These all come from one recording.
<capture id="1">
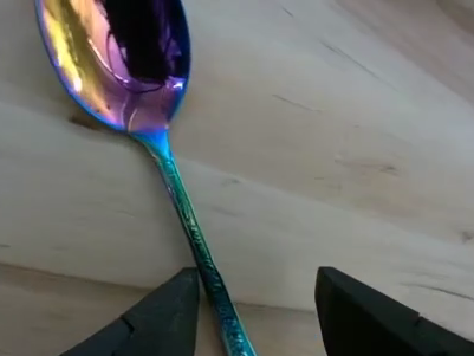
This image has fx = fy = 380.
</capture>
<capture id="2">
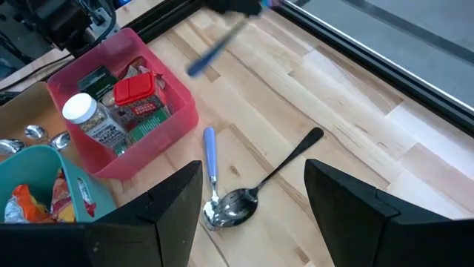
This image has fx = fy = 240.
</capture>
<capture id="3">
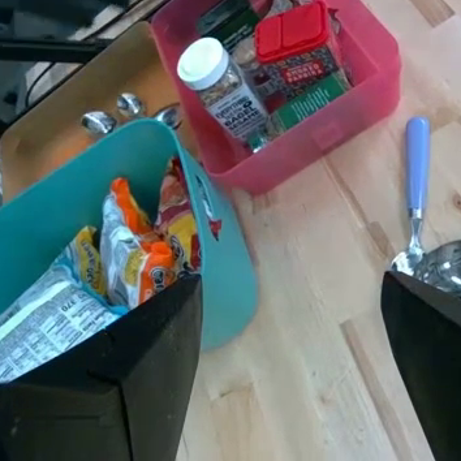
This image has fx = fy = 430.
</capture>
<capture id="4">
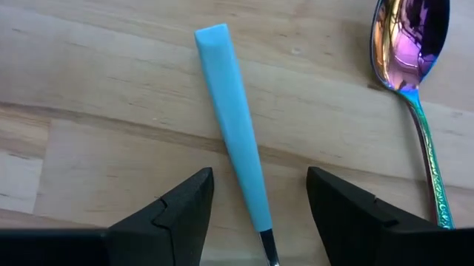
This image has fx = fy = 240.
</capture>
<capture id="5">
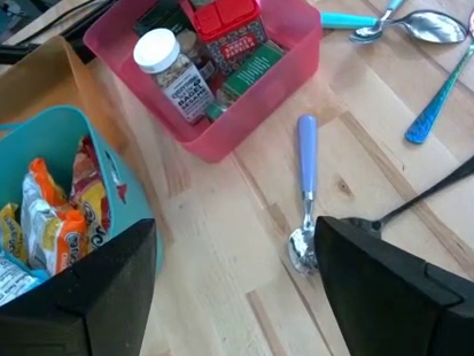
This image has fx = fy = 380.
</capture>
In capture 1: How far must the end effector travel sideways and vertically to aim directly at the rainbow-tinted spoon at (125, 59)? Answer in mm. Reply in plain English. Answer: 32 mm left and 59 mm up to line up with the rainbow-tinted spoon at (125, 59).
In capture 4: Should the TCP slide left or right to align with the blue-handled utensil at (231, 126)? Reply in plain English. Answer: Left.
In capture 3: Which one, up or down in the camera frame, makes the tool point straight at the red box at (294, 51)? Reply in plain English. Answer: The answer is up.
